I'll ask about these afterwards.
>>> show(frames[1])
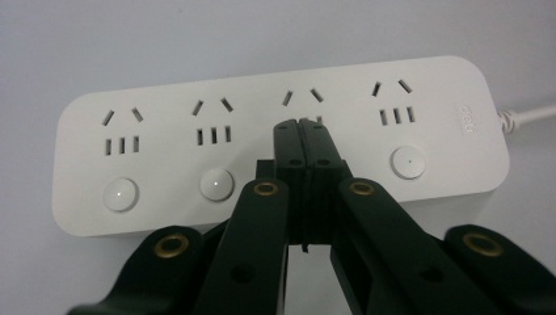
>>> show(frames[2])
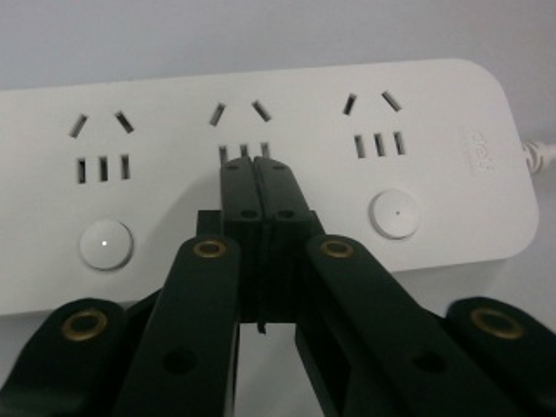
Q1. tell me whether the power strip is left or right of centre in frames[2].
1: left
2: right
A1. 1

